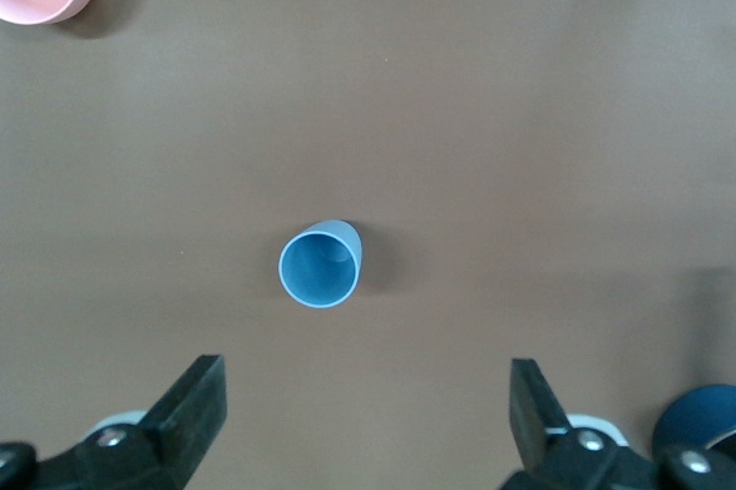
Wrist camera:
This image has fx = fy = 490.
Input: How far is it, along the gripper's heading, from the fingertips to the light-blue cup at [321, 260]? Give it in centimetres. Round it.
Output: 39
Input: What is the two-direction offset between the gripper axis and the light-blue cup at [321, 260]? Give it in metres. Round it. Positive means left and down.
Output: [0.08, 0.06]
